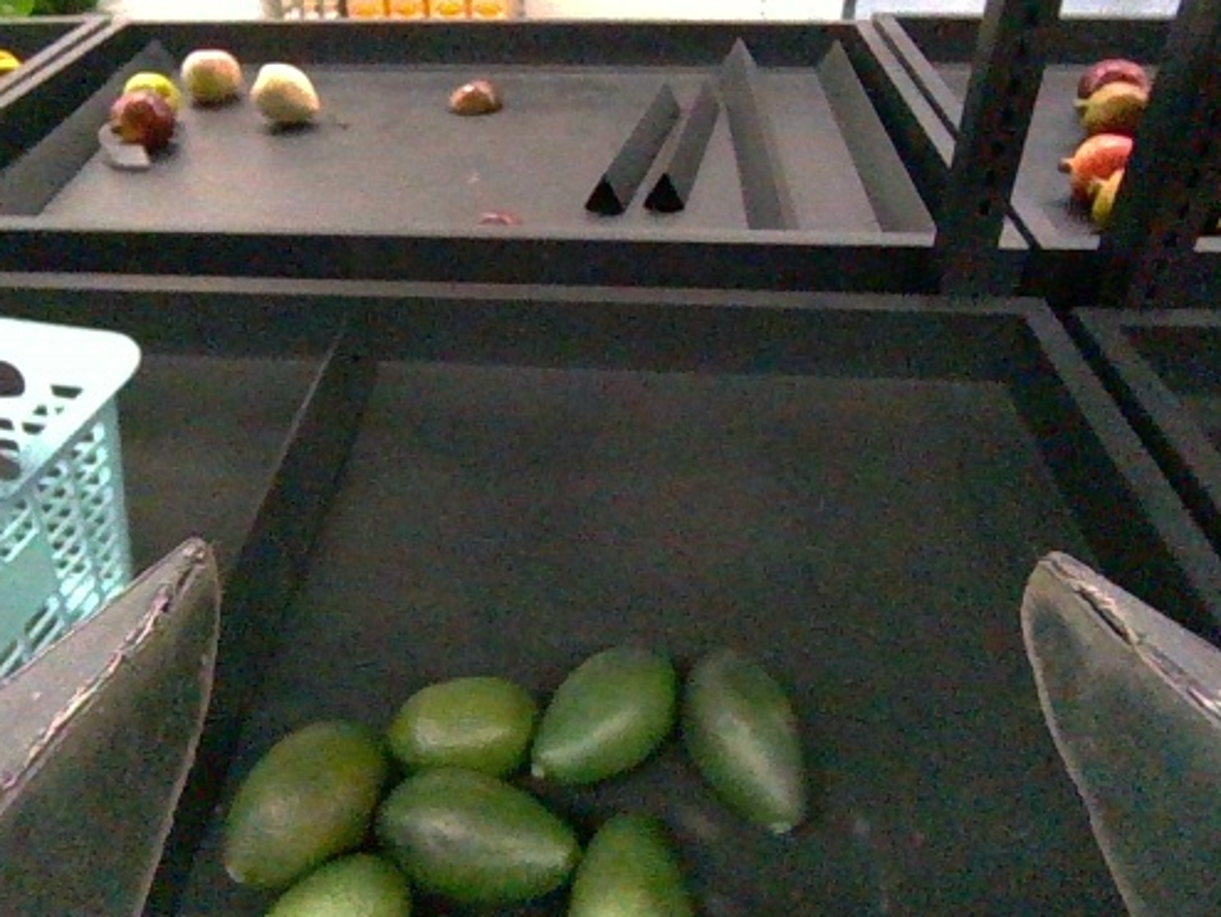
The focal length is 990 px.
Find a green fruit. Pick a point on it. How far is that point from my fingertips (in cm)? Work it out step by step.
Where the fingertips would meet: at (617, 583), depth: about 10.0 cm
Green fruit: at (606, 720), depth: about 51.3 cm
Ahead = object depth - fingertip depth = 51.3 - 10.0 = 41.3 cm
Right of the fingertips: about 2.7 cm
Down from the fingertips: about 16.4 cm
Distance = sqrt(ahead^2 + right^2 + down^2) = sqrt(41.3^2 + 2.7^2 + 16.4^2) = 44.5 cm
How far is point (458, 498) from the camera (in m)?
0.71
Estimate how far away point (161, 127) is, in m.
1.28
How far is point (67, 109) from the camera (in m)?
1.39
